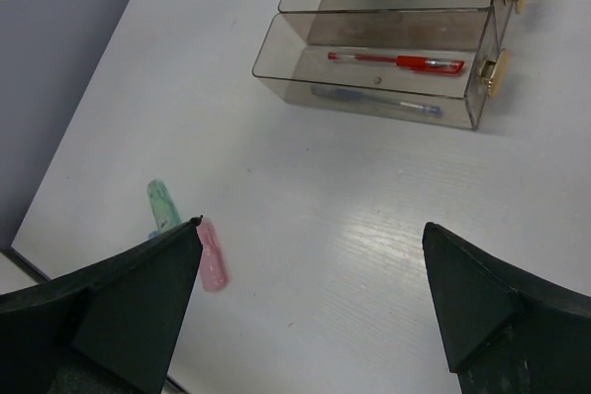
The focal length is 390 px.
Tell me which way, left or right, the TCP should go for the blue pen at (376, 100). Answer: The blue pen at (376, 100)? right.
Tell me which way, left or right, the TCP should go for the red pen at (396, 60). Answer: The red pen at (396, 60)? right.
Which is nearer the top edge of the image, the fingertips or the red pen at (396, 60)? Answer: The red pen at (396, 60) is closer to the top edge than the fingertips.
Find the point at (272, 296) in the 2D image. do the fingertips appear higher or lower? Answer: In the 2D image, the fingertips appear higher than the point at (272, 296).
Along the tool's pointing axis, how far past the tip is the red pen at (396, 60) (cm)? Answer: The red pen at (396, 60): 26.8cm.
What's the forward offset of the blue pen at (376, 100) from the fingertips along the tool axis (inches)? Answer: 8.0in in the pointing direction.
